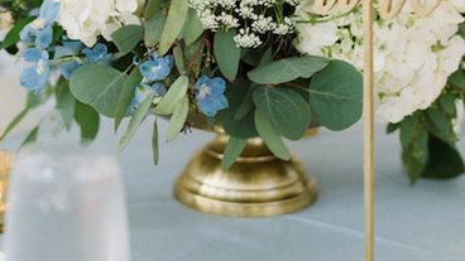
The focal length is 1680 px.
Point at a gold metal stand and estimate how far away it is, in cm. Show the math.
Position in the image: (244, 182)
Opposite edges: (177, 178), (316, 187)
Apparent size = sqrt((316 - 177)**2 + (187 - 178)**2) = 139 px
Real size ~ 12.3 cm
Depth = focal length * real size / apparent size = 1680 * 12.3 / 139 = 148.7 cm
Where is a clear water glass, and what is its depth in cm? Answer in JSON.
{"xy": [66, 249], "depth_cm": 99.4}
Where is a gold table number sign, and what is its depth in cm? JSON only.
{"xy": [387, 8], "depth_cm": 117.7}
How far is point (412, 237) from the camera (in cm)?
142.6
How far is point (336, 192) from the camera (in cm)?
154.3
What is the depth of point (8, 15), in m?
1.525
